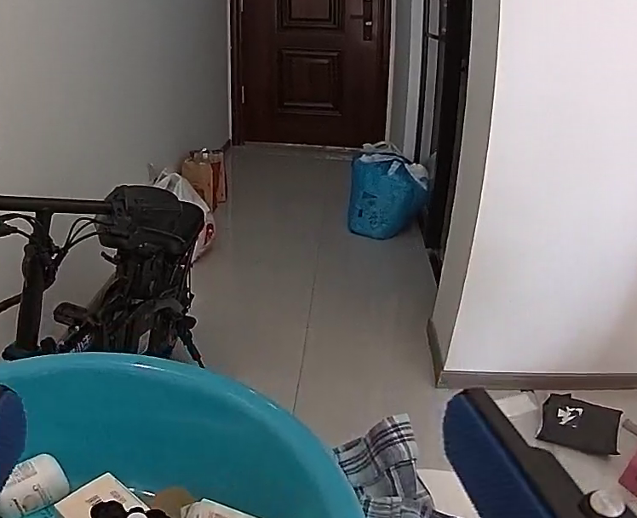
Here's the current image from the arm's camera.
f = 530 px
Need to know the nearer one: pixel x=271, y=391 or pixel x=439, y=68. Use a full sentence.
When pixel x=271, y=391 and pixel x=439, y=68 are compared by distance to the camera, the closer is pixel x=271, y=391.

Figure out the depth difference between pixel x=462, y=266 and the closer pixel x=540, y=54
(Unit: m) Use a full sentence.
How much farther pixel x=462, y=266 is than pixel x=540, y=54 from the camera: 0.35 meters.

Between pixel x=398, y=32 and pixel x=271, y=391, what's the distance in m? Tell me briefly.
The distance separating pixel x=398, y=32 and pixel x=271, y=391 is roughly 2.82 meters.

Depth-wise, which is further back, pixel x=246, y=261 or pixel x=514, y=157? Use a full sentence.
Of pixel x=246, y=261 and pixel x=514, y=157, the one farther from the camera is pixel x=246, y=261.

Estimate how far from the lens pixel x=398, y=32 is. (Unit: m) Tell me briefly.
The distance between the lens and pixel x=398, y=32 is 3.45 meters.

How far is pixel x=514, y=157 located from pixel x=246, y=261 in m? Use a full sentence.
Measured point to point, pixel x=514, y=157 and pixel x=246, y=261 are 1.38 meters apart.

